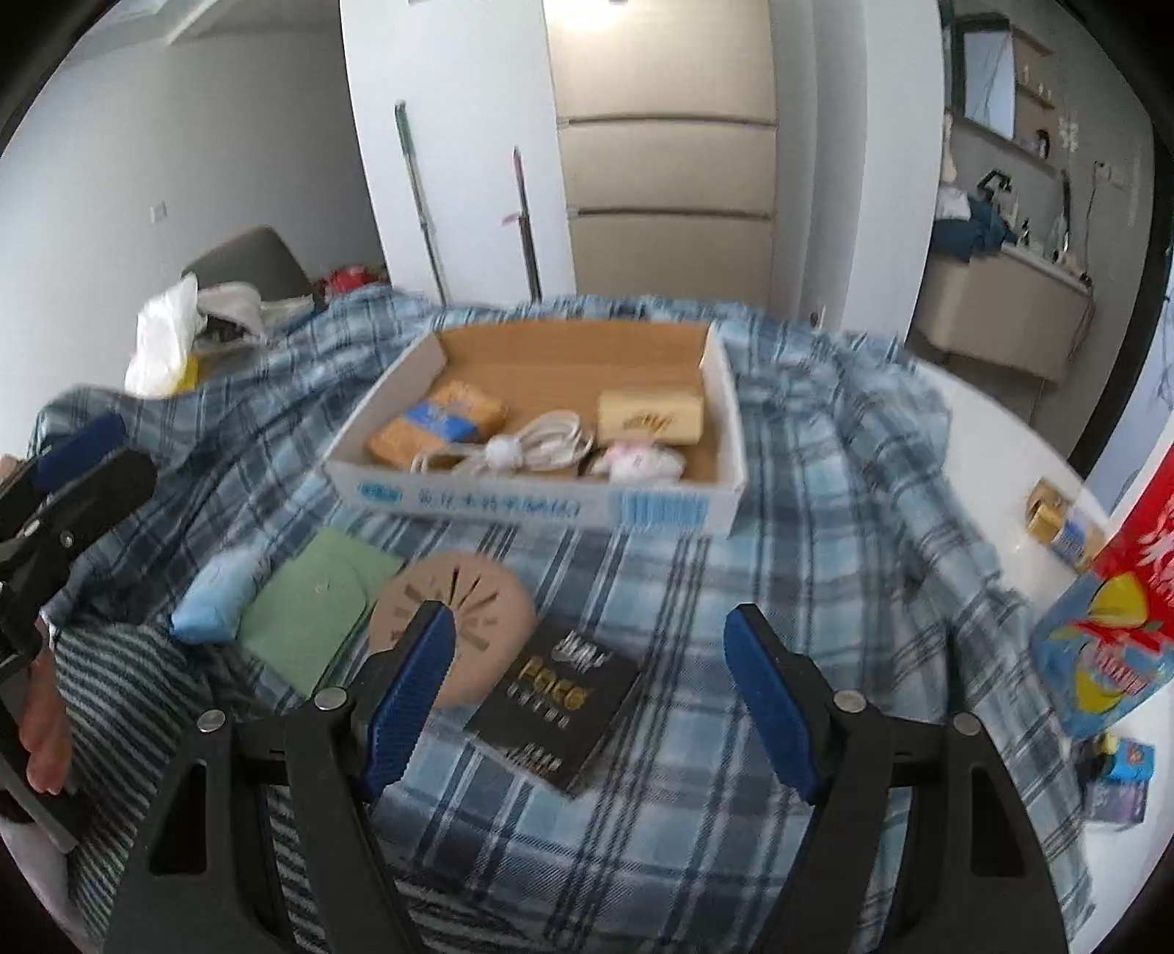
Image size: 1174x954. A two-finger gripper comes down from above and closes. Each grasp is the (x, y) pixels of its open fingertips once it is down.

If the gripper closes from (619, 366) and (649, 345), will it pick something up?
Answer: Yes

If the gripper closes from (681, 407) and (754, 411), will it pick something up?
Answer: Yes

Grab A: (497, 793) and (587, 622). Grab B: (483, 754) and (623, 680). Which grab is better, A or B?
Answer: A

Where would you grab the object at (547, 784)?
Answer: [[491, 674], [634, 750]]

